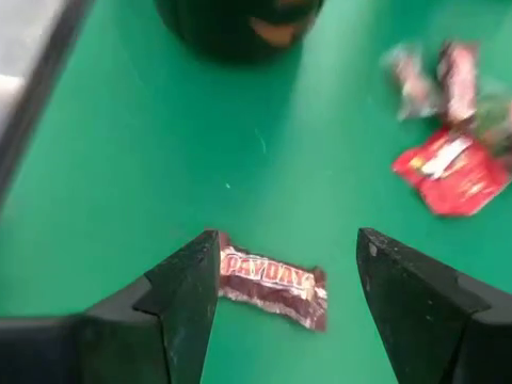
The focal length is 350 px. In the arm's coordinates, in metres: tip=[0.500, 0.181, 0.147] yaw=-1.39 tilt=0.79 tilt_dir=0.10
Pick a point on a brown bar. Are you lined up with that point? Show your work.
Brown bar: at (271, 287)
Going straight down, the gripper lands at: (252, 301)
Gap right in the picture ~ 0.013 m
Gap up in the picture ~ 0.009 m
Picture right, in the arm's axes = (cos(yaw), sin(yaw)) = (cos(-1.39), sin(-1.39)) = (0.180, -0.984)
Picture up, in the arm's axes = (-sin(yaw), cos(yaw)) = (0.984, 0.180)
Move = gap right * picture right + gap up * picture up = 0.013 * (0.180, -0.984) + 0.009 * (0.984, 0.180) = (0.011, -0.011) m
New position = tip + move = (0.500, 0.181) + (0.011, -0.011) = (0.511, 0.170) m
Length of the move = sqrt(0.011**2 + (-0.011)**2) = 0.016 m
Lined up (within 0.02 m)? 0.016 < 0.02, so yes
